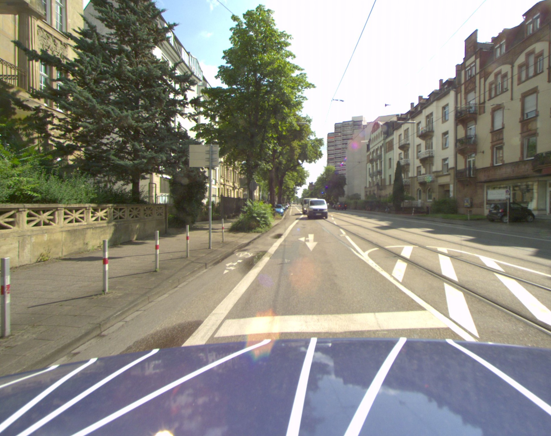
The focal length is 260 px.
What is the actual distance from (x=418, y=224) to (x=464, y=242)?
9.61 metres

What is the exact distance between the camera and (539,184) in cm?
1829

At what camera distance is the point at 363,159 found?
74195 millimetres

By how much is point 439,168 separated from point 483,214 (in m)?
10.5

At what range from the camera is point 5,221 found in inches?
256

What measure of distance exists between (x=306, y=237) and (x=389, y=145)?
1874 inches

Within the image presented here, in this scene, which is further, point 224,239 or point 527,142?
point 527,142

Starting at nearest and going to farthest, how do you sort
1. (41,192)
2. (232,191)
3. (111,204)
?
1. (41,192)
2. (111,204)
3. (232,191)

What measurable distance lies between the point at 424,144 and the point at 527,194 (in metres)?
16.3

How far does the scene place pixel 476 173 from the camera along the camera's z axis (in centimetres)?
2557

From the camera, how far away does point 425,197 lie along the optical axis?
119 feet

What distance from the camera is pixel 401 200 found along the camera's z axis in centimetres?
3496

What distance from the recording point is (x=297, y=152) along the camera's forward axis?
29536 mm

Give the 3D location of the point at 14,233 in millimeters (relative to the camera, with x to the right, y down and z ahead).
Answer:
(-5532, 300, 6674)

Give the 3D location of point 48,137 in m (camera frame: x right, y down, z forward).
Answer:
(-7.92, -2.89, 10.66)

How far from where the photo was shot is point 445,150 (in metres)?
31.5

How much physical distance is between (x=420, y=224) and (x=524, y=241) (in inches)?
311

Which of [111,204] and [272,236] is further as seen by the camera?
[272,236]

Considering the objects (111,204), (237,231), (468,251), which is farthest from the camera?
(237,231)

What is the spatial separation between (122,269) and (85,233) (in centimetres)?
230

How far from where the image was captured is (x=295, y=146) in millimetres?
28902

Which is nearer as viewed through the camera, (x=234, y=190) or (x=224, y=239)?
(x=224, y=239)

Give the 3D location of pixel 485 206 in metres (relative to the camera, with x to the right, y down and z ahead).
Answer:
(21.91, -1.20, 24.36)
